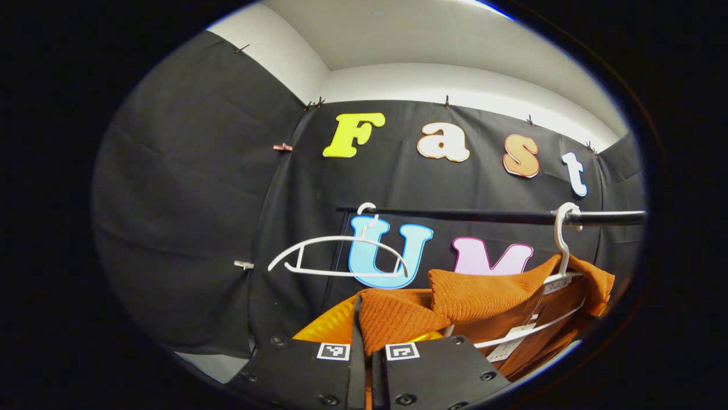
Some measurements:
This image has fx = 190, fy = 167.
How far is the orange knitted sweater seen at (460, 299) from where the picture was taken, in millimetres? 101 millimetres, roughly.
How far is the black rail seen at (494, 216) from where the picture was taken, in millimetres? 183 millimetres, roughly.
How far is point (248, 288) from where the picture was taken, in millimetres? 804 millimetres, roughly.
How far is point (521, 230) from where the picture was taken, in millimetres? 533 millimetres, roughly.
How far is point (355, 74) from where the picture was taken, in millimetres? 1543 millimetres, roughly.
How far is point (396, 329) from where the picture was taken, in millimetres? 83 millimetres, roughly.
